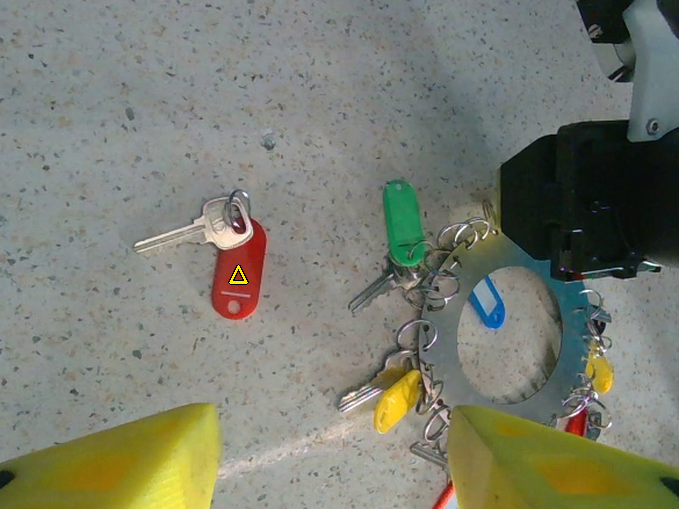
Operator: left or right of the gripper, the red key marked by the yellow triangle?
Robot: left
